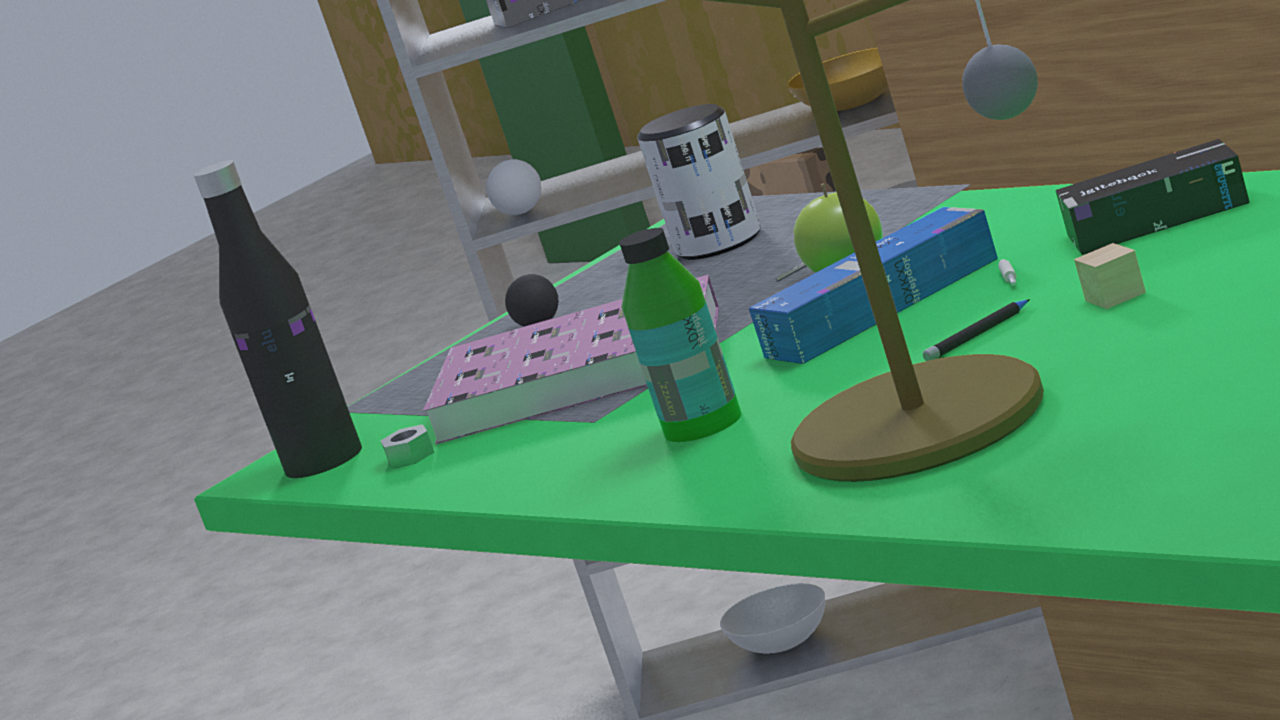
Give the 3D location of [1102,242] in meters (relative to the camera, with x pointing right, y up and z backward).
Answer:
(0.320, 0.081, -1.763)

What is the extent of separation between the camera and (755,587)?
3534mm

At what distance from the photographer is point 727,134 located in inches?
80.59

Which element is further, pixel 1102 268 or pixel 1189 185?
pixel 1189 185

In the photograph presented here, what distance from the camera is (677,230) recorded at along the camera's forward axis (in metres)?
2.061

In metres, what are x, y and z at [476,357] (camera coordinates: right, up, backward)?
(-0.122, 0.002, -1.898)

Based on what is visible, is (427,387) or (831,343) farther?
(427,387)

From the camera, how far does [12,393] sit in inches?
236.67

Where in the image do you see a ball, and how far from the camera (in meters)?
[1000, 82], 1.435 meters

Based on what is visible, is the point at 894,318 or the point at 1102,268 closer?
the point at 894,318

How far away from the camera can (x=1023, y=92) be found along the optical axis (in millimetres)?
1439

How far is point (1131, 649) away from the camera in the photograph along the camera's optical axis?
2561 mm

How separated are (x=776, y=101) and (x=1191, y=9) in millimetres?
3806

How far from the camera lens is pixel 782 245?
2.027 m

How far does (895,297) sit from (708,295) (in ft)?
0.585

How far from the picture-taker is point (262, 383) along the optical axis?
5.996 feet

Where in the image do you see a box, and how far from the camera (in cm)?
(1152, 196), 175.5 cm

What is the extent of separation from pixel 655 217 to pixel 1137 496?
14.233 ft

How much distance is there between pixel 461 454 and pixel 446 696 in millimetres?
1783
